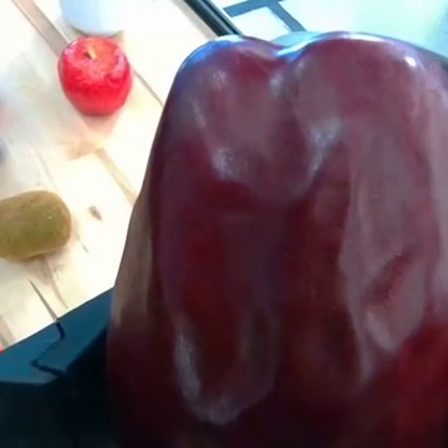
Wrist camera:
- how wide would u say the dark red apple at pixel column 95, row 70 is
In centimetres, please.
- It's about 7.4 centimetres across.
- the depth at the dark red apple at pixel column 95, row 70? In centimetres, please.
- About 41.4 centimetres from the camera.
